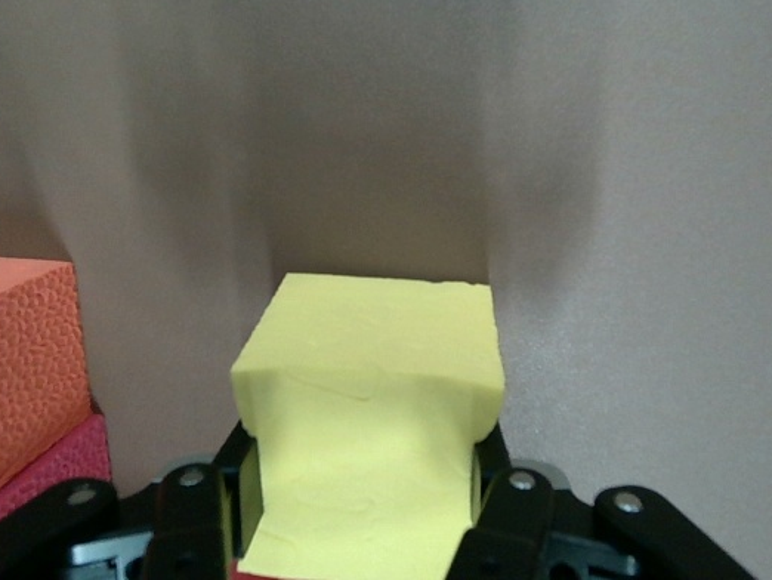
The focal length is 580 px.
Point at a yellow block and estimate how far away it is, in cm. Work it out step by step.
Pixel: (368, 383)
Opposite edges: (246, 426), (493, 426)
Apparent span = 493 - 246 = 247 px
Actual span ~ 5.7 cm
Distance from the camera = focal length * actual span / apparent span = 580 * 5.7 / 247 = 13.4 cm
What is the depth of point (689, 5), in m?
0.16
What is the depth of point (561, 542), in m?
0.10
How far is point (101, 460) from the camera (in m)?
0.21
